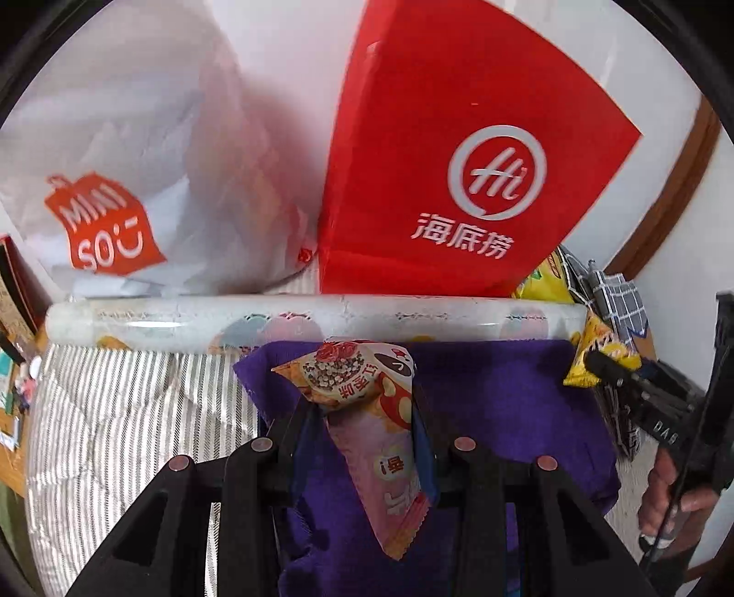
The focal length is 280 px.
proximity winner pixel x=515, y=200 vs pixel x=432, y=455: Pixel x=432, y=455.
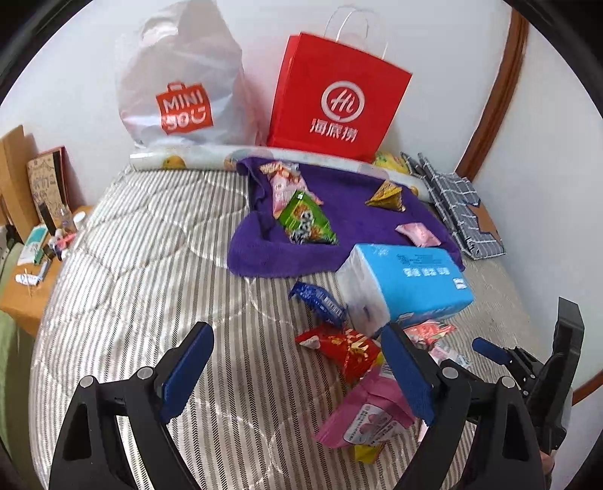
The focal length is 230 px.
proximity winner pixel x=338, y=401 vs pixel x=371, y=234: Pixel x=338, y=401.
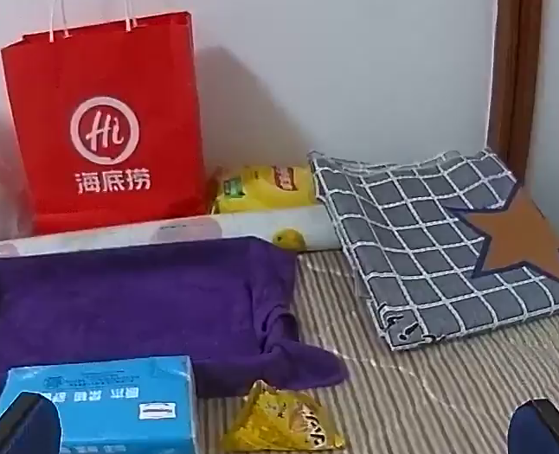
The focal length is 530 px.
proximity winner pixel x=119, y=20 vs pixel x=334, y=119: Pixel x=119, y=20.
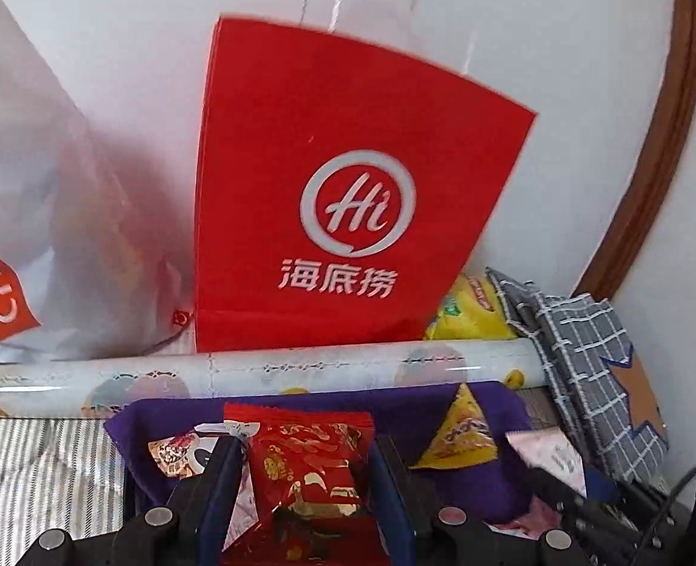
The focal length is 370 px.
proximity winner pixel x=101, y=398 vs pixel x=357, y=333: Pixel x=101, y=398.
